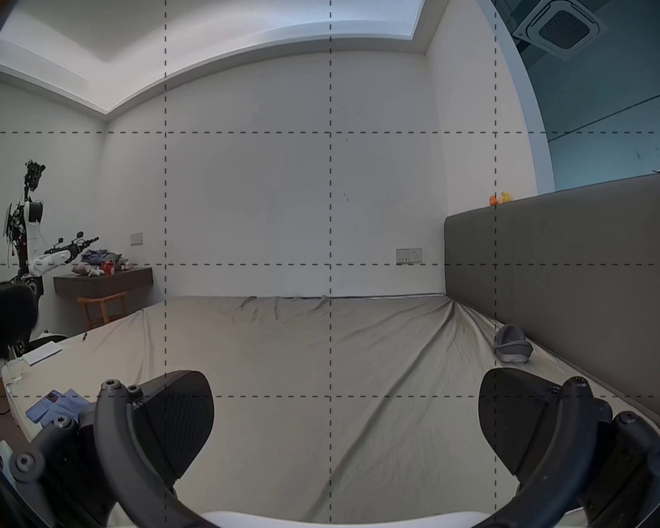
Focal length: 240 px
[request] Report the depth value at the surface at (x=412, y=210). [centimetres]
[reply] 144.7 cm
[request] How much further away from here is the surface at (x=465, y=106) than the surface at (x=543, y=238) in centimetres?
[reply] 45.0 cm
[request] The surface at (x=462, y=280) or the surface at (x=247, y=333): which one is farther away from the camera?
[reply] the surface at (x=462, y=280)
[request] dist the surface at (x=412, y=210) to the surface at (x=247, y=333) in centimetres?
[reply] 120.0 cm
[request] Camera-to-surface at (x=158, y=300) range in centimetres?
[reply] 165.2 cm
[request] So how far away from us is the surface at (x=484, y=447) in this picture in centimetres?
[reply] 27.8 cm
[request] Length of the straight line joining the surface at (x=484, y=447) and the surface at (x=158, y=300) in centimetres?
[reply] 219.5 cm
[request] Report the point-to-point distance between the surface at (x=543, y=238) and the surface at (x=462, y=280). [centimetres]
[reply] 66.0 cm
